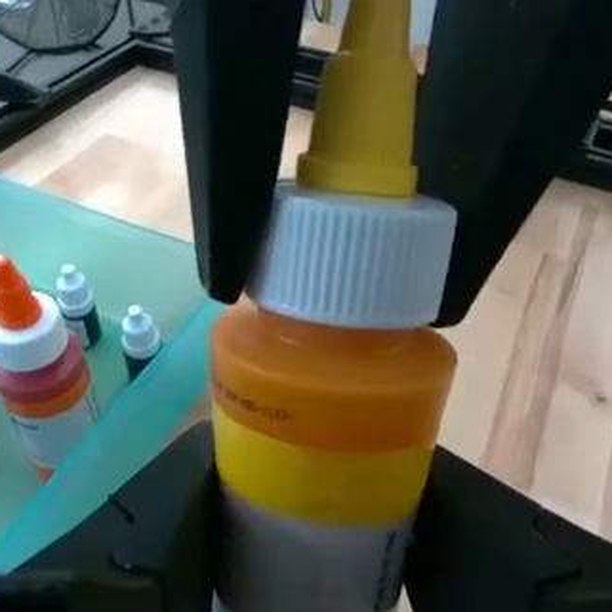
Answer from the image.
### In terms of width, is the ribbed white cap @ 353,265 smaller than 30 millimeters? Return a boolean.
true

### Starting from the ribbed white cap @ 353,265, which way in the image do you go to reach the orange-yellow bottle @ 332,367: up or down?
down

